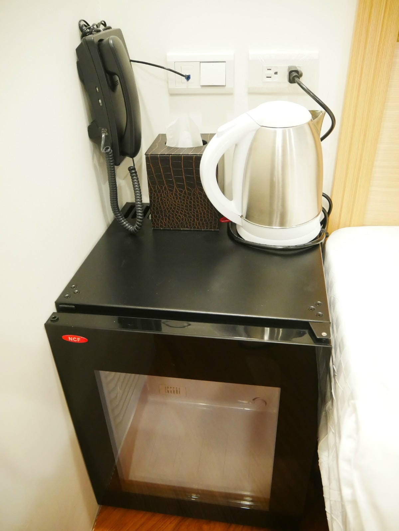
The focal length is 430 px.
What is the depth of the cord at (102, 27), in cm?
72.9
